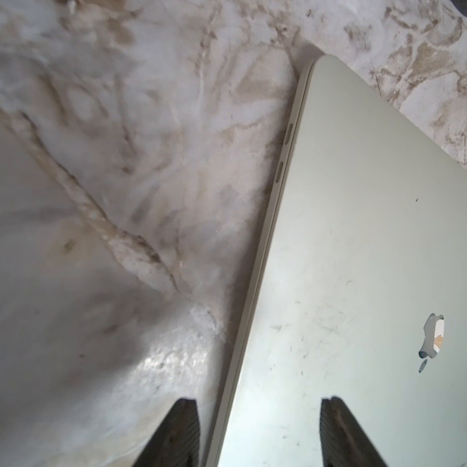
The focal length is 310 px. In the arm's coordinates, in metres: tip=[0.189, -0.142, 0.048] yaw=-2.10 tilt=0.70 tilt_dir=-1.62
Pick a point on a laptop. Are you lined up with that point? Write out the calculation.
Laptop: pixel (390, 254)
Where the gripper would land if it went straight down: (205, 358)
Error right in the picture ≈ 0.108 m
Error up in the picture ≈ 0.027 m
Picture right, in the arm's axes = (cos(yaw), sin(yaw)) = (cos(-2.10), sin(-2.10)) = (-0.505, -0.863)
Picture up, in the arm's axes = (-sin(yaw), cos(yaw)) = (0.863, -0.505)
Move = error right × picture right + error up × picture up = 0.108 × (-0.505, -0.863) + 0.027 × (0.863, -0.505) = (-0.031, -0.107) m
Target = tip + move = (0.189, -0.142) + (-0.031, -0.107) = (0.158, -0.249) m
Length of the move = √((-0.031)² + (-0.107)²) = 0.111 m
Lined up (within 0.02 m)? 0.111 ≥ 0.02, so no
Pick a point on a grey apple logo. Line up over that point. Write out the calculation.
Grey apple logo: pixel (433, 329)
Where the gripper would land if it went straight down: (205, 358)
Error right in the picture ≈ 0.161 m
Error up in the picture ≈ -0.028 m, ignoring height (the point only appears above the landing spot because of the viewpoint)
Picture right, in the arm's axes = (cos(yaw), sin(yaw)) = (cos(-2.10), sin(-2.10)) = (-0.505, -0.863)
Picture up, in the arm's axes = (-sin(yaw), cos(yaw)) = (0.863, -0.505)
Move = error right × picture right + error up × picture up = 0.161 × (-0.505, -0.863) + (-0.028) × (0.863, -0.505) = (-0.105, -0.125) m
Target = tip + move = (0.189, -0.142) + (-0.105, -0.125) = (0.084, -0.267) m
Length of the move = √((-0.105)² + (-0.125)²) = 0.163 m
Lined up already (within 0.02 m)? 0.163 ≥ 0.02, so no
